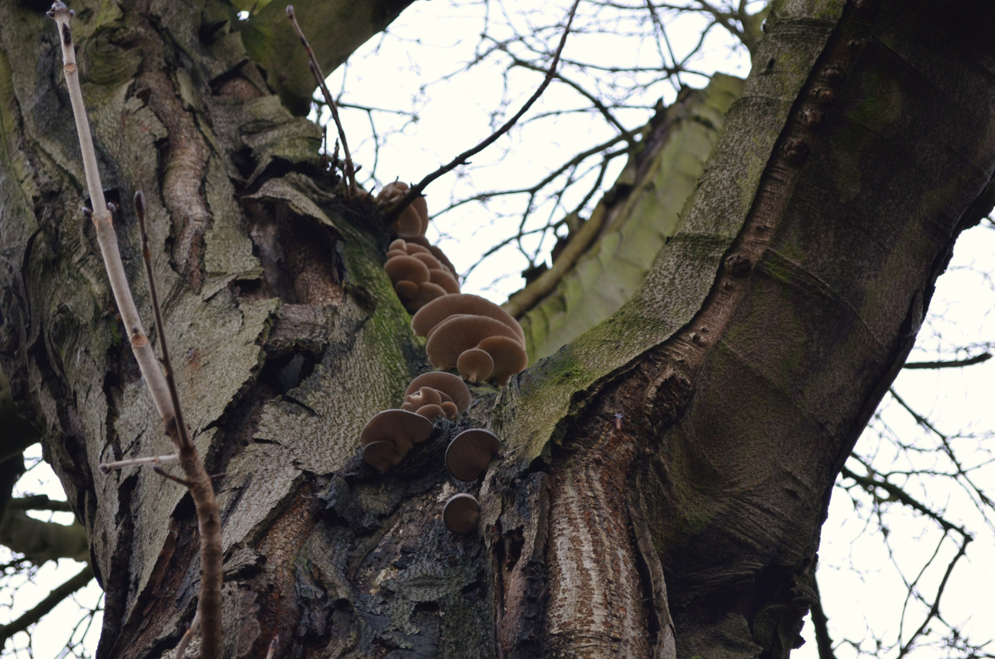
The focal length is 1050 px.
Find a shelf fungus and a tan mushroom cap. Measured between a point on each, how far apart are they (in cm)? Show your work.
Shelf fungus: pixel (472, 338), depth ≈ 115.3 cm
Tan mushroom cap: pixel (462, 306), depth ≈ 119.2 cm
Gap across the image ≈ 3.7 cm
Depth gap = 119.2 - 115.3 = 3.9 cm
Total distance = √(gap across the image² + depth gap²) = √(3.7² + 3.9²) = 5.4 cm
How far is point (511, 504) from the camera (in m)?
0.79
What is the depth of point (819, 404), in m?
0.86
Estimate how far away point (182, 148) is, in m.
1.18
